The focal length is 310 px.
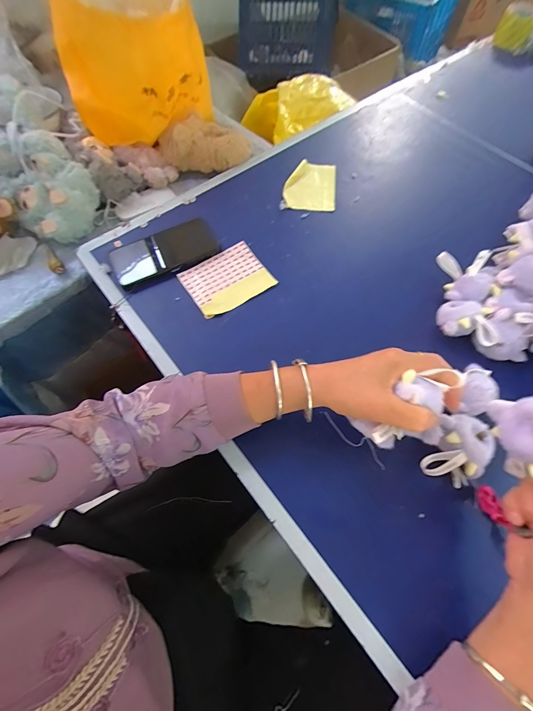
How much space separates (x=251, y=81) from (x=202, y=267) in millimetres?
1087

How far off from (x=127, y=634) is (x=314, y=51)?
164.3cm

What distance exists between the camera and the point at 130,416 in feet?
1.078

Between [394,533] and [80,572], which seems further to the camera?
[394,533]

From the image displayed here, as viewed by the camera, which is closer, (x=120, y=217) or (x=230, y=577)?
(x=120, y=217)

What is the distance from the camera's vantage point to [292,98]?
0.841m

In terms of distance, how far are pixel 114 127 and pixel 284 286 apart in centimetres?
43.4

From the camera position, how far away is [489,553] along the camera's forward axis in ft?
1.060

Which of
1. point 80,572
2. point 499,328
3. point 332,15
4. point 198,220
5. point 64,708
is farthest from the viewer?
point 332,15

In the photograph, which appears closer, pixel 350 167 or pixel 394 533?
pixel 394 533

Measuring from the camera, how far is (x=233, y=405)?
1.069ft

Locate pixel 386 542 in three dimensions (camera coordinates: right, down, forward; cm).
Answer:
(13.0, 20.2, 34.1)

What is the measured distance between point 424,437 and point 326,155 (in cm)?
54.8

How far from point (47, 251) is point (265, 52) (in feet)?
3.786

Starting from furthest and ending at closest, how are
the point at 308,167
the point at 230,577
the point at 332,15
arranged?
the point at 332,15 > the point at 230,577 > the point at 308,167

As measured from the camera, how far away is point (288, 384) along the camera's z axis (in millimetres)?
327

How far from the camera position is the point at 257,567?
0.780 meters

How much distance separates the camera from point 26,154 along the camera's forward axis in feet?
1.655

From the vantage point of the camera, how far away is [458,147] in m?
0.631

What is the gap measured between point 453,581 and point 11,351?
67.7 cm

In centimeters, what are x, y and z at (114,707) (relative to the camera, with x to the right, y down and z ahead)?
(-10.7, 24.8, 22.1)

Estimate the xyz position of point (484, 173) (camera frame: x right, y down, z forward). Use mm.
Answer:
(406, -340, 587)

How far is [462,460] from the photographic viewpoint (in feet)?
1.108
